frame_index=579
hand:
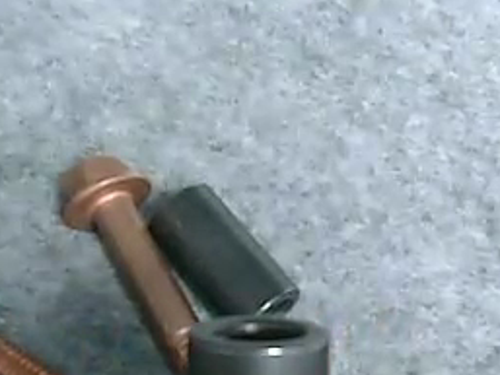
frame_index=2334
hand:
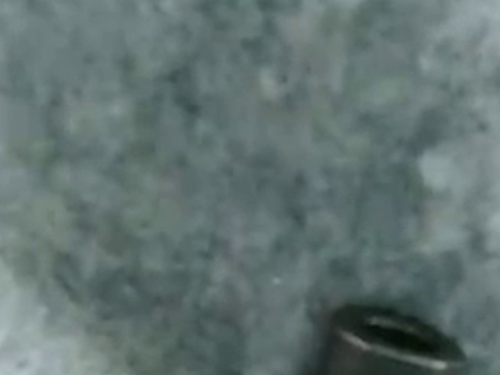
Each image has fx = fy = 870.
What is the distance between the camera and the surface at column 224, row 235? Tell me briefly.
Maybe 0.115 metres.
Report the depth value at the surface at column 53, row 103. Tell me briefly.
Close to 0.116 metres.
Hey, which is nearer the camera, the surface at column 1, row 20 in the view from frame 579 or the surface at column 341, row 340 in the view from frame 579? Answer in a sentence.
It's the surface at column 341, row 340 in the view from frame 579.
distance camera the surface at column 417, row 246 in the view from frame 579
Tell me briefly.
About 0.218 metres from the camera.
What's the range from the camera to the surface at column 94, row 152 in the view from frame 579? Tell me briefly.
0.214 metres, roughly.
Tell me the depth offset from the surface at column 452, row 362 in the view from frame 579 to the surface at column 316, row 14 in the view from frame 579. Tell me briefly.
by 0.063 metres
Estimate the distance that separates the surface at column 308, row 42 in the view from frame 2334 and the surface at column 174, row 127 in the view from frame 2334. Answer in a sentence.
They're about 0.020 metres apart.
